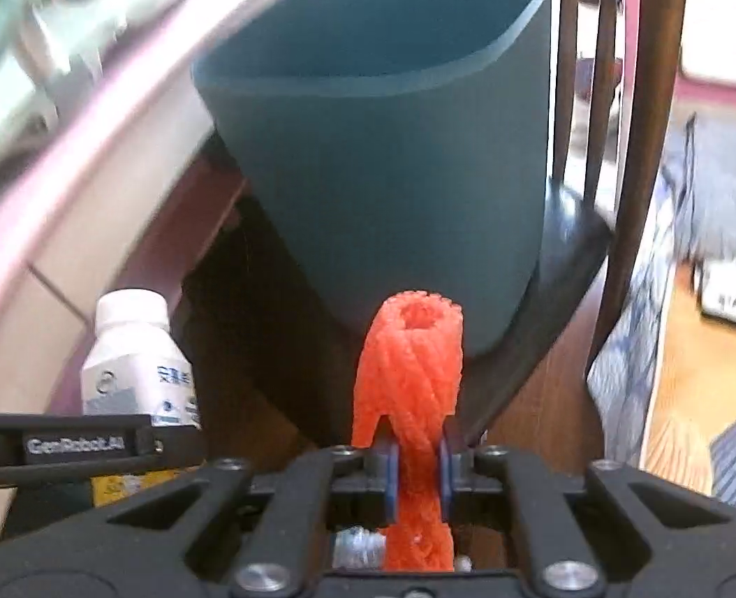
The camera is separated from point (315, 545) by 66 millimeters.
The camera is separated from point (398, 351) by 120 millimeters.
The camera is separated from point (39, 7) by 289 millimeters.
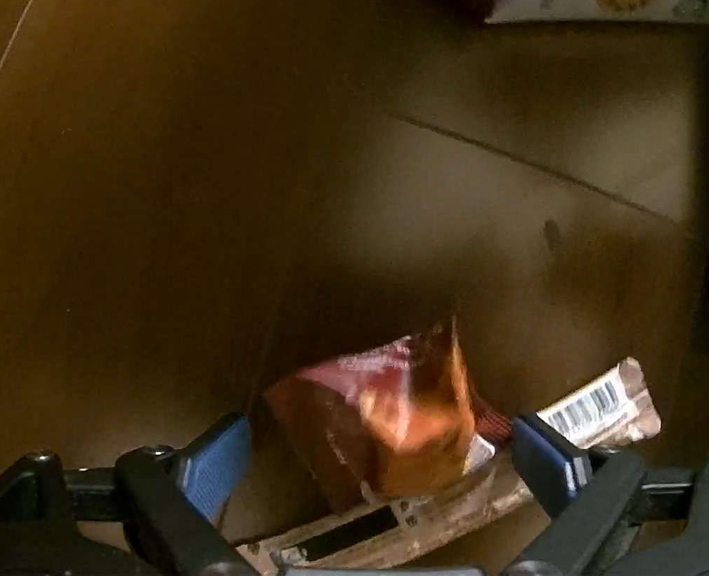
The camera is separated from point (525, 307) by 151 millimeters.
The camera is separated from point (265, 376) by 150 millimeters.
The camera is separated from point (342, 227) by 148 millimeters.
